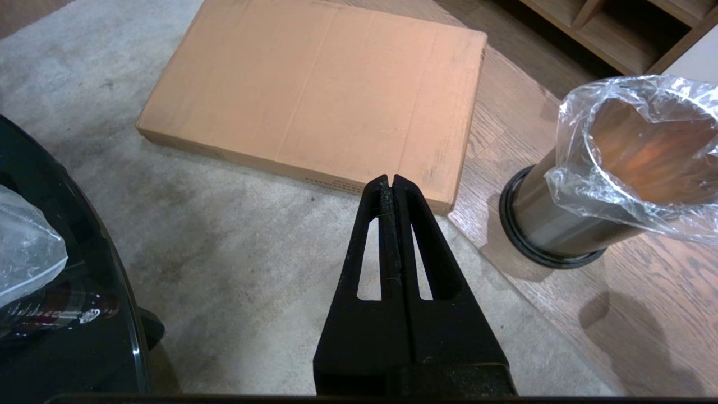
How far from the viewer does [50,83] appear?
94.0 centimetres

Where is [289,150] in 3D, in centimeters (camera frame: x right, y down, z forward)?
(-14.3, -12.4, 76.0)

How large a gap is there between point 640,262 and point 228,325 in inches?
33.04

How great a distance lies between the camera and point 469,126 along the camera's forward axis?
30.94 inches

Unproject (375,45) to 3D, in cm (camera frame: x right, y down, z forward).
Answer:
(4.0, -39.1, 86.6)

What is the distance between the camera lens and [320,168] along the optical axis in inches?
29.29

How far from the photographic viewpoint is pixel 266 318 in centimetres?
71.5

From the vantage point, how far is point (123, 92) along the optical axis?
92.3 cm

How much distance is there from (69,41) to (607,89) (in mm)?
1272

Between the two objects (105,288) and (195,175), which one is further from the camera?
(195,175)

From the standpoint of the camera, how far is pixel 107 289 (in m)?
0.306

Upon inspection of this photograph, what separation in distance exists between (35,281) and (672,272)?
1003 millimetres

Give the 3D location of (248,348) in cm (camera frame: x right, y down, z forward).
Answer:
(-21.1, 26.5, 69.6)

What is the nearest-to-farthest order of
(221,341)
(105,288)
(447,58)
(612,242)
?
(105,288) < (612,242) < (221,341) < (447,58)

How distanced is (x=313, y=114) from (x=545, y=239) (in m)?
0.532

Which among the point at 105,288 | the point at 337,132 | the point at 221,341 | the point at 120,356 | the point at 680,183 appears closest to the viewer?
the point at 120,356

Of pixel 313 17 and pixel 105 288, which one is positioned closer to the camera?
pixel 105 288

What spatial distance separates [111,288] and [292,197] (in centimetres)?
51.4

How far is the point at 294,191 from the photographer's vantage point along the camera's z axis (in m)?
0.812

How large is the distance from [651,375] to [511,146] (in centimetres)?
51.8

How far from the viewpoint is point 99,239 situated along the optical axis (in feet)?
1.056

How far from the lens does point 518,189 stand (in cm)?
73.6

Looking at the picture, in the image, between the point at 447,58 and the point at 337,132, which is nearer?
the point at 337,132
